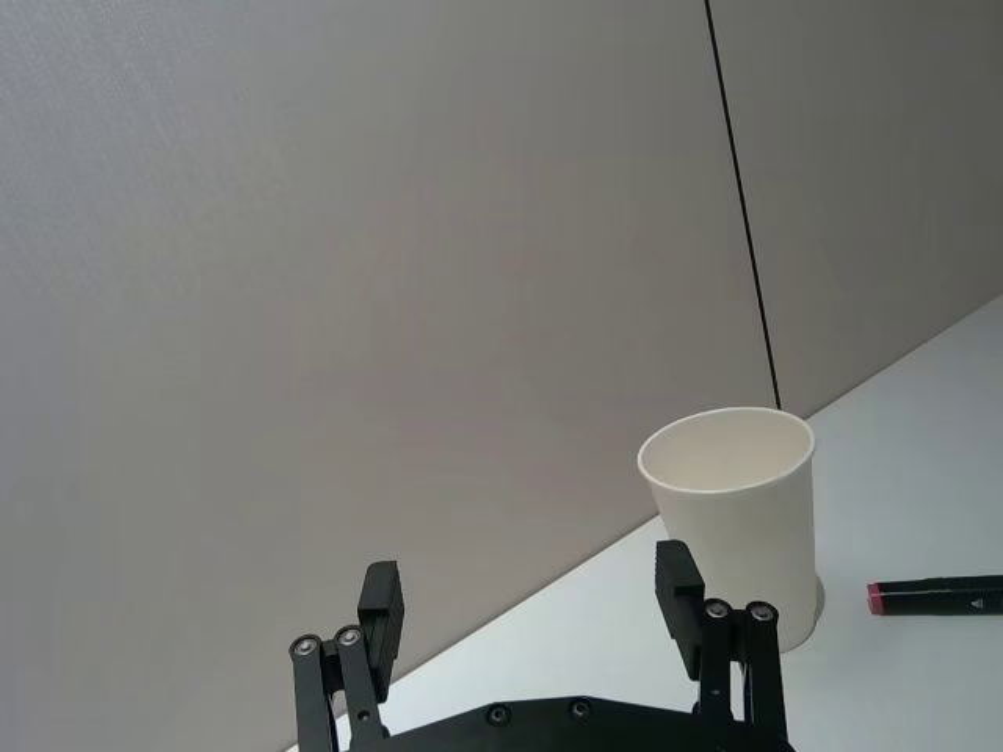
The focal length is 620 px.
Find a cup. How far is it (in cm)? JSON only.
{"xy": [729, 508], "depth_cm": 28.6}
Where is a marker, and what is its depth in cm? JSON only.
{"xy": [936, 596], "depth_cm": 31.0}
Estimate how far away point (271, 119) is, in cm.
31.6
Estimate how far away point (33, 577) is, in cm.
29.0
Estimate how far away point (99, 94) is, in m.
0.28
